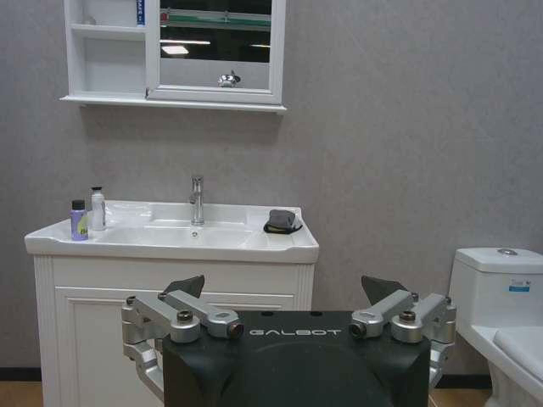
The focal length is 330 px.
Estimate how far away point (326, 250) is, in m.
1.387
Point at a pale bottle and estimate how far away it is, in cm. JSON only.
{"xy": [99, 211], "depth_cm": 110.1}
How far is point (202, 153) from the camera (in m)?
1.301
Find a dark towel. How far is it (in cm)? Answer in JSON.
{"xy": [282, 221], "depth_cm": 119.5}
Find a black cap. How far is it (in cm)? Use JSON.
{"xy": [78, 205], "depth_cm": 96.9}
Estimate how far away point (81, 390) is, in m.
0.953
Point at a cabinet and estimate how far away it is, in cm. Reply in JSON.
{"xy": [106, 64], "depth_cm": 123.6}
